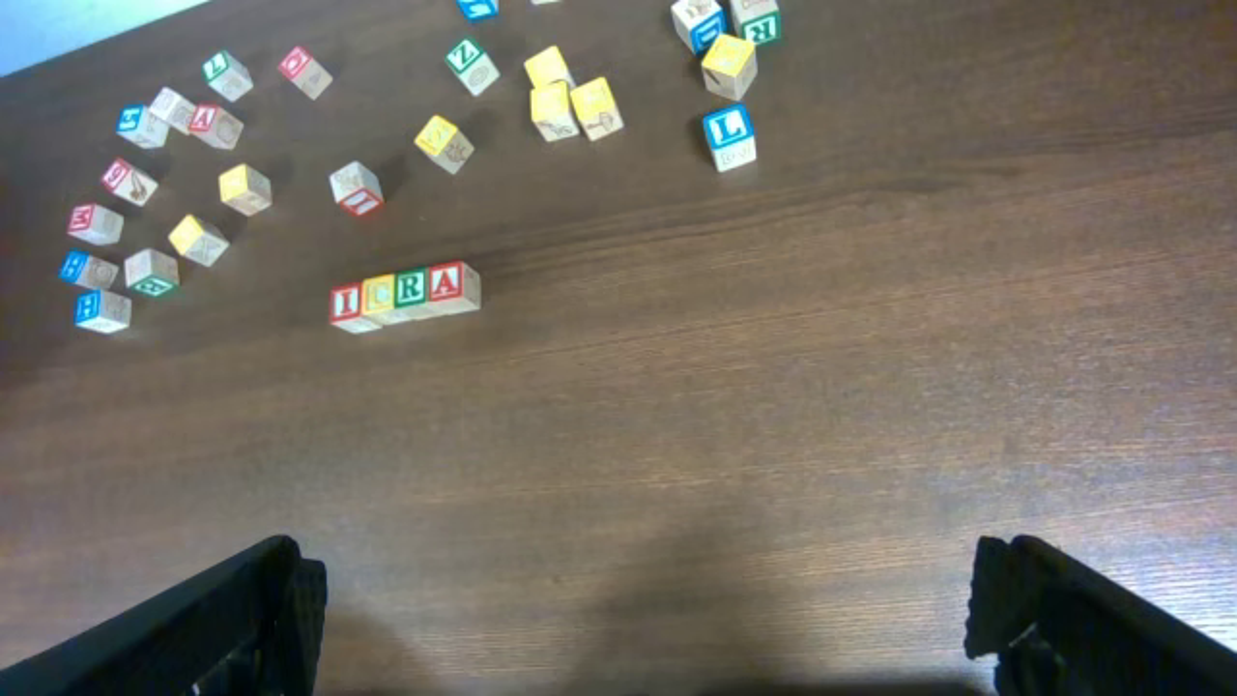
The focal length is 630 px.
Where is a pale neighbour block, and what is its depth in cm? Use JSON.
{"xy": [445, 144], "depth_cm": 52.4}
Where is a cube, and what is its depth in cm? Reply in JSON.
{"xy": [354, 182], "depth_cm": 54.0}
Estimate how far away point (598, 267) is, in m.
0.487
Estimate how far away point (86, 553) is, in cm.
55.4
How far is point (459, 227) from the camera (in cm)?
53.5
